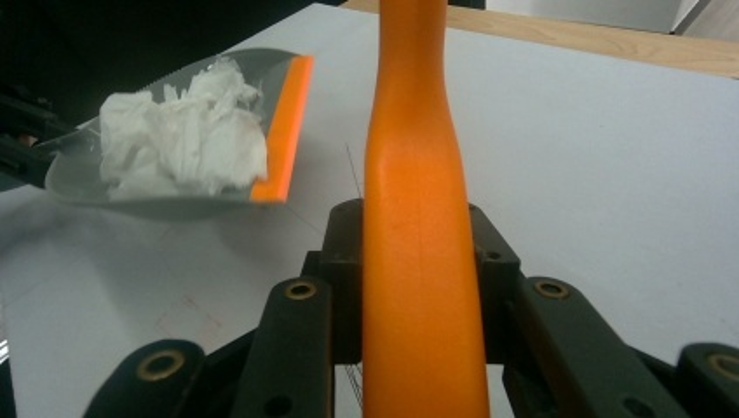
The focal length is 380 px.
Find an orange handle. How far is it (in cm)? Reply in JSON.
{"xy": [422, 326], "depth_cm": 6.9}
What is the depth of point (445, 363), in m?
0.066
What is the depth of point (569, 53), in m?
0.359
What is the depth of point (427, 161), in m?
0.084
